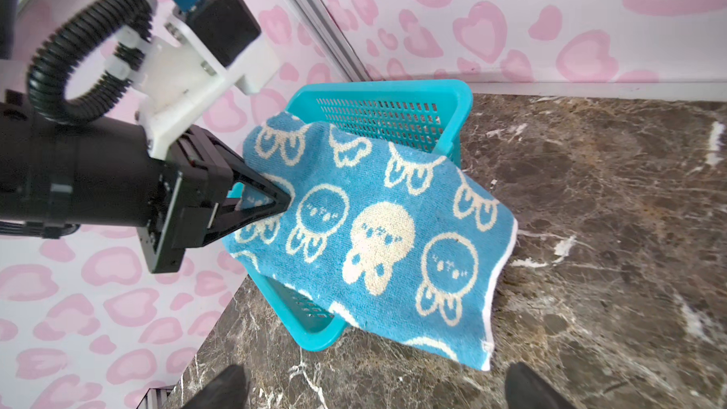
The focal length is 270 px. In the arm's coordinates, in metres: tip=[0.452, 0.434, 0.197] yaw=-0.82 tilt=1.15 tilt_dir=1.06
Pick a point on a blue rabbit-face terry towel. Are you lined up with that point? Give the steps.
Blue rabbit-face terry towel: pixel (390, 239)
Going straight down, the gripper lands at: (496, 398)
Offset right in the image ≈ -0.029 m
Offset up in the image ≈ 0.095 m
Image right, in the arm's axes = (cos(yaw), sin(yaw)) = (cos(-0.82), sin(-0.82)) = (0.682, -0.731)
Image up, in the arm's axes = (-sin(yaw), cos(yaw)) = (0.731, 0.682)
Move = offset right × image right + offset up × image up = -0.029 × (0.682, -0.731) + 0.095 × (0.731, 0.682) = (0.050, 0.086) m
Goal = tip + move = (0.452, 0.434) + (0.050, 0.086) = (0.502, 0.520) m
Length of the move = √(0.050² + 0.086²) = 0.099 m
Lined up (within 0.02 m)? 0.099 ≥ 0.02, so no
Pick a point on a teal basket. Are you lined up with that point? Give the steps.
Teal basket: pixel (414, 114)
Going straight down, the gripper lands at: (496, 398)
Offset right in the image ≈ -0.007 m
Offset up in the image ≈ 0.259 m
Image right, in the arm's axes = (cos(yaw), sin(yaw)) = (cos(-0.82), sin(-0.82)) = (0.682, -0.731)
Image up, in the arm's axes = (-sin(yaw), cos(yaw)) = (0.731, 0.682)
Move = offset right × image right + offset up × image up = -0.007 × (0.682, -0.731) + 0.259 × (0.731, 0.682) = (0.185, 0.182) m
Goal = tip + move = (0.452, 0.434) + (0.185, 0.182) = (0.637, 0.616) m
Length of the move = √(0.185² + 0.182²) = 0.260 m
Lined up (within 0.02 m)? 0.260 ≥ 0.02, so no
